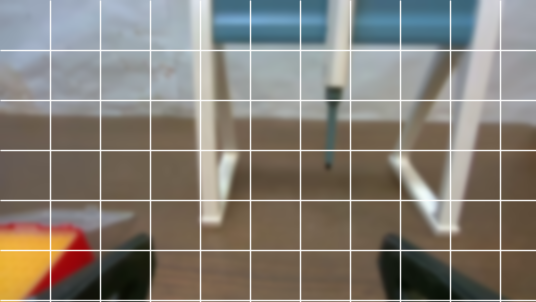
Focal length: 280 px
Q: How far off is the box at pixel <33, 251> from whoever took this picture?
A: approx. 0.239 m
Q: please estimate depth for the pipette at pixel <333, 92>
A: approx. 0.278 m
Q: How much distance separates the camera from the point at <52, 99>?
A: approx. 0.636 m
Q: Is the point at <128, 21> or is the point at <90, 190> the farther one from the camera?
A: the point at <128, 21>
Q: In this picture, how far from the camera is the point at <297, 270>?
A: approx. 0.289 m
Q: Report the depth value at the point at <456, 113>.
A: approx. 0.288 m
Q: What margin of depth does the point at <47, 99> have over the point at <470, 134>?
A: approx. 0.352 m
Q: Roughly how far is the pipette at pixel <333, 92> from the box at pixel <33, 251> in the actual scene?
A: approx. 0.313 m
